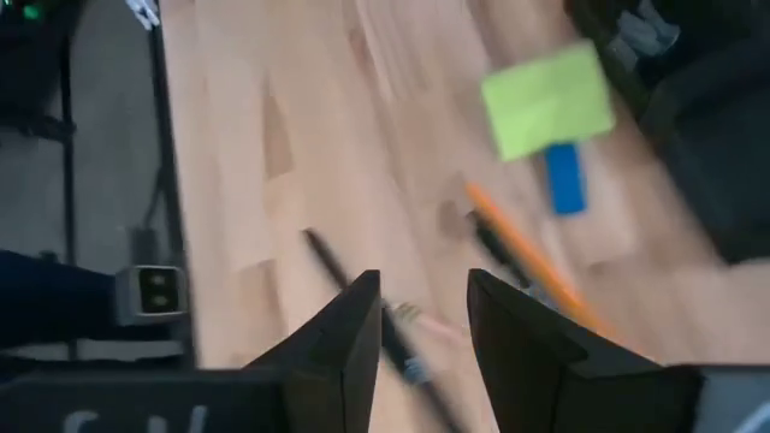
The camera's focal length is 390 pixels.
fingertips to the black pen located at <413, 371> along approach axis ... 0.119 meters
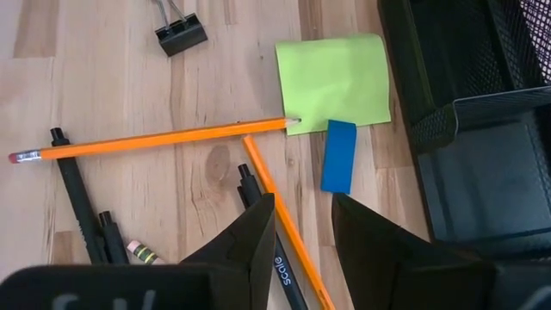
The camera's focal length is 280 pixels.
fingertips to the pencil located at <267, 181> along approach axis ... 0.075 meters
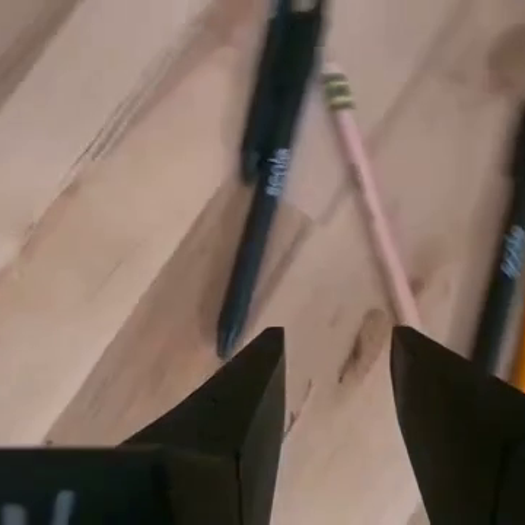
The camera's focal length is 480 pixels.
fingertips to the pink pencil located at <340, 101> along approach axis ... 0.101 meters
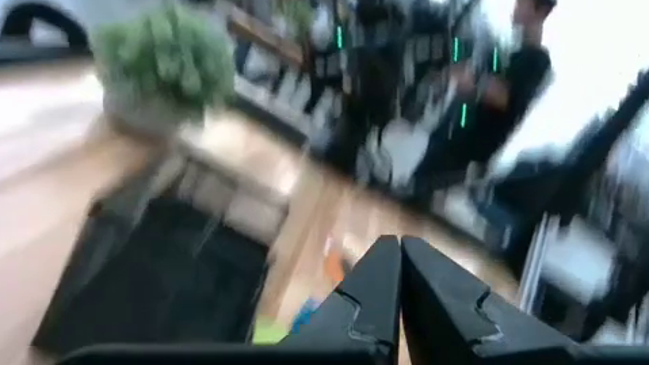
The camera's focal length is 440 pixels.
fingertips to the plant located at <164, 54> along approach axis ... 0.355 meters
